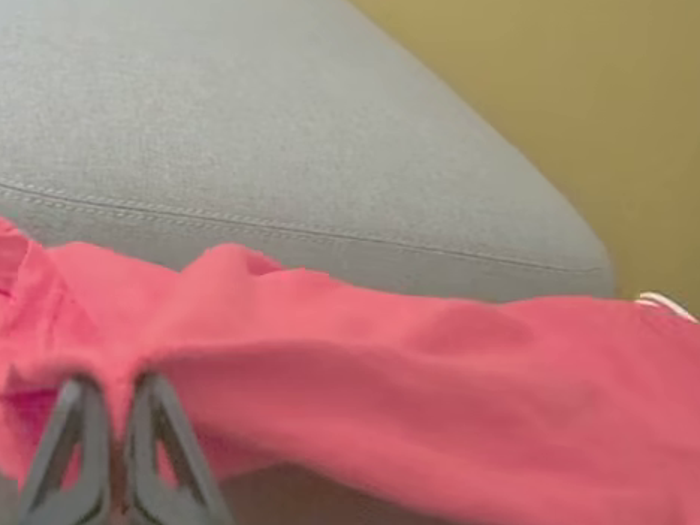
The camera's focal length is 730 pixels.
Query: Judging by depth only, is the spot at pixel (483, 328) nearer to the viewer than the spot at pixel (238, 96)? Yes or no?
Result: Yes.
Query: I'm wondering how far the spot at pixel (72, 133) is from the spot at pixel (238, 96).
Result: 0.154 m.
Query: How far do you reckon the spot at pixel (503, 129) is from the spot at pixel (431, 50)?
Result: 0.196 m.
